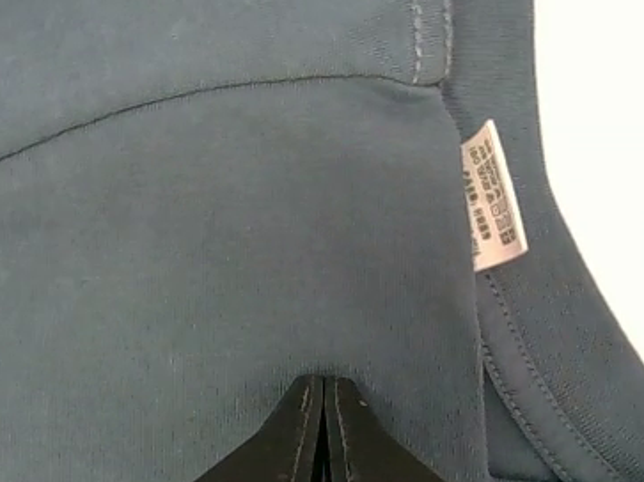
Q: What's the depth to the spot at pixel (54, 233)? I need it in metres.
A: 0.15 m
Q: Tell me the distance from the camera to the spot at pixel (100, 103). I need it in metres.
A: 0.15 m
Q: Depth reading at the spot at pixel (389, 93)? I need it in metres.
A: 0.15 m
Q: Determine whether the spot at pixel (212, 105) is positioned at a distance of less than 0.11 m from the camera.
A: No
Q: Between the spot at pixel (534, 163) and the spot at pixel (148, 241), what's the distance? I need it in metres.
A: 0.08 m
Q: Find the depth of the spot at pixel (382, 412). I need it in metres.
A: 0.14 m
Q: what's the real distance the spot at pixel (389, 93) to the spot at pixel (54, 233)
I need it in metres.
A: 0.08 m
